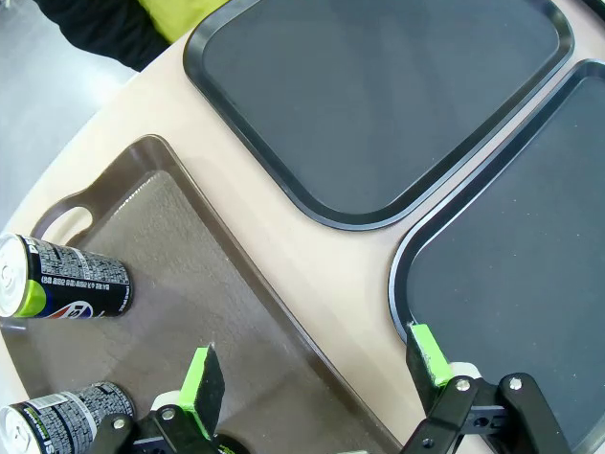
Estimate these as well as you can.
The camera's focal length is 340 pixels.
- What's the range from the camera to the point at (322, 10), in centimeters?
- 27.9 cm
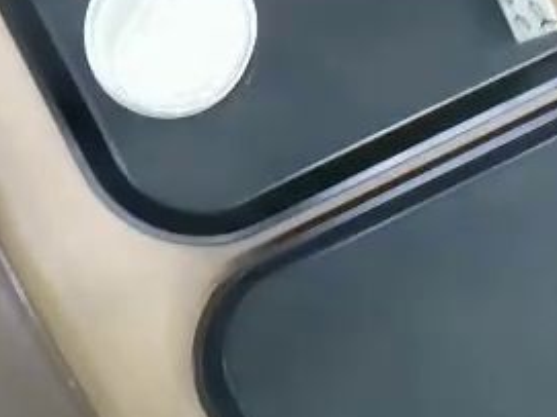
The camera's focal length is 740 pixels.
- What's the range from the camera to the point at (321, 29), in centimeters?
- 33.1 cm
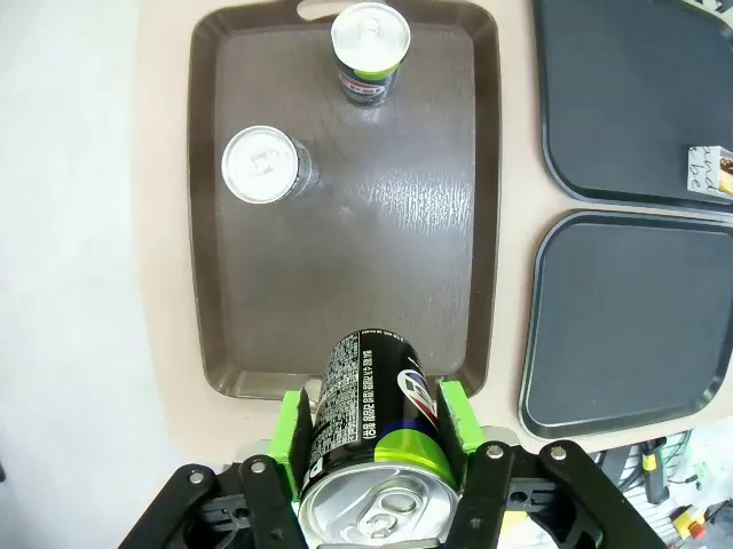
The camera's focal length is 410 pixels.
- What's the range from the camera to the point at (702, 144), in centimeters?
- 35.7 cm
